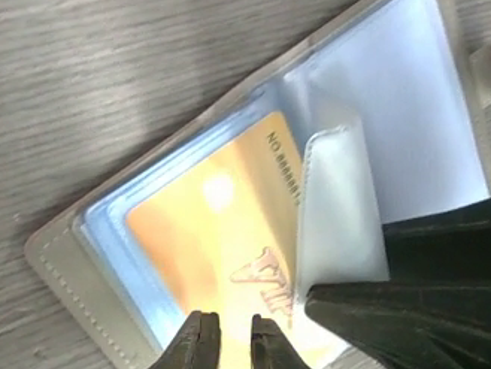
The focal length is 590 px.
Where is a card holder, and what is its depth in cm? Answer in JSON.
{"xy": [379, 99], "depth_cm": 19.5}
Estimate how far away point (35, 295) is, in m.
0.15
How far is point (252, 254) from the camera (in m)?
0.18
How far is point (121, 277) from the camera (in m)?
0.16
